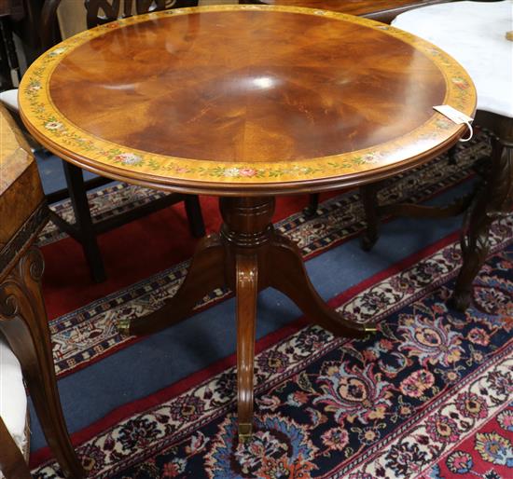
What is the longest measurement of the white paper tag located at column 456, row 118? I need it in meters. 0.09 m
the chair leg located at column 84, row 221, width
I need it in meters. 0.05 m
